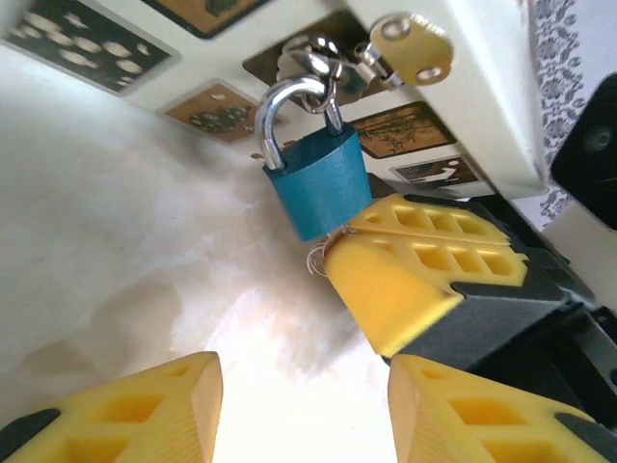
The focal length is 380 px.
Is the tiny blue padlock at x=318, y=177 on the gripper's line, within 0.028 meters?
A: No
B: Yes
A

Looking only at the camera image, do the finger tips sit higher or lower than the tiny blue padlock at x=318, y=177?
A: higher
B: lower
B

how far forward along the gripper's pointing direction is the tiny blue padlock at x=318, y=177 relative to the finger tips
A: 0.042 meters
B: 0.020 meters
B

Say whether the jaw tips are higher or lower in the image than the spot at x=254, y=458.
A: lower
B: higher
B

